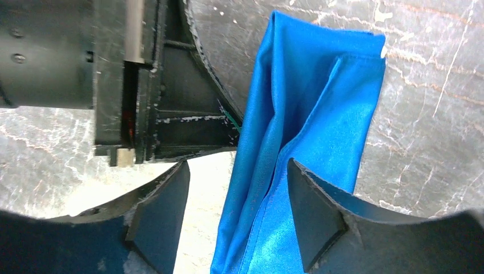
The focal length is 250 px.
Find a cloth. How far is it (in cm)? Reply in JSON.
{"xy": [319, 67], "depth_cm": 16.8}
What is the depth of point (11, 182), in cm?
25.2
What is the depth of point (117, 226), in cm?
6.3
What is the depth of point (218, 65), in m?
0.200
